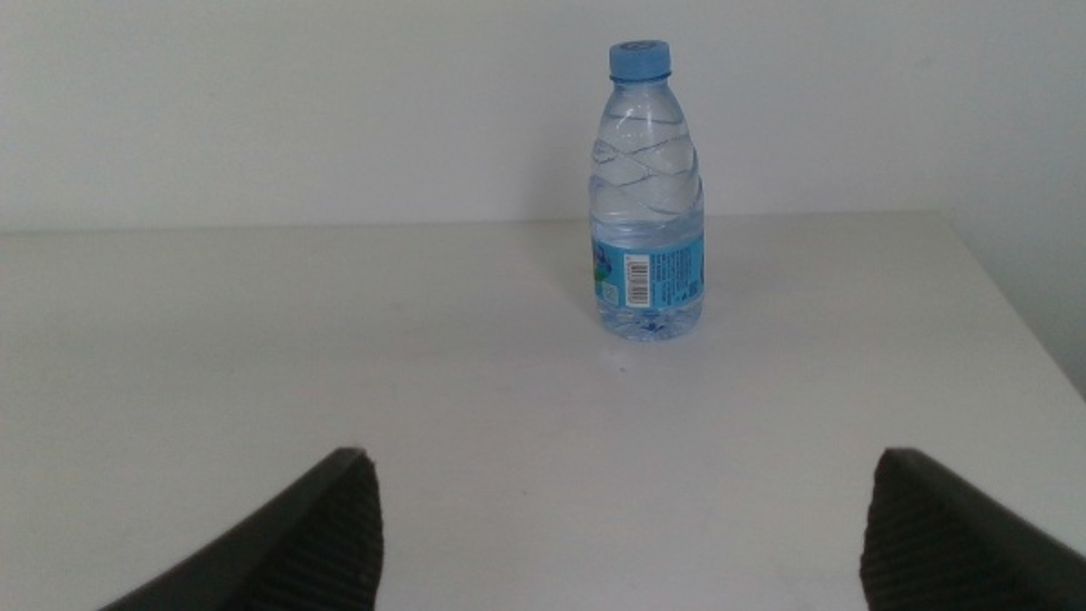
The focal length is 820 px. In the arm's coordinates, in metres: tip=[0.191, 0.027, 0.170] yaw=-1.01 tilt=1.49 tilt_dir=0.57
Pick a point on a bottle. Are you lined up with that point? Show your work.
Bottle: at (644, 168)
Going straight down, the gripper lands: below the picture
Error right in the picture ≈ 0.022 m
Error up in the picture ≈ 0.337 m
Picture right, in the arm's axes = (cos(yaw), sin(yaw)) = (cos(-1.01), sin(-1.01)) = (0.532, -0.847)
Picture up, in the arm's axes = (-sin(yaw), cos(yaw)) = (0.847, 0.532)
Move = error right · picture right + error up · picture up = 0.022 · (0.532, -0.847) + 0.337 · (0.847, 0.532) = (0.297, 0.161) m
New position = tip + move = (0.191, 0.027) + (0.297, 0.161) = (0.488, 0.188) m
Distance to move = √(0.297² + 0.161²) = 0.338 m
Lined up (within 0.02 m)? 0.338 ≥ 0.02, so no
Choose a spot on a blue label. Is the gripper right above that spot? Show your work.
Blue label: at (644, 277)
Going straight down, the gripper lands: below the picture
Error right in the picture ≈ 0.020 m
Error up in the picture ≈ 0.331 m
Picture right, in the arm's axes = (cos(yaw), sin(yaw)) = (cos(-1.01), sin(-1.01)) = (0.532, -0.847)
Picture up, in the arm's axes = (-sin(yaw), cos(yaw)) = (0.847, 0.532)
Move = error right · picture right + error up · picture up = 0.020 · (0.532, -0.847) + 0.331 · (0.847, 0.532) = (0.291, 0.159) m
New position = tip + move = (0.191, 0.027) + (0.291, 0.159) = (0.482, 0.186) m
Distance to move = √(0.291² + 0.159²) = 0.332 m
Lined up (within 0.02 m)? 0.332 ≥ 0.02, so no
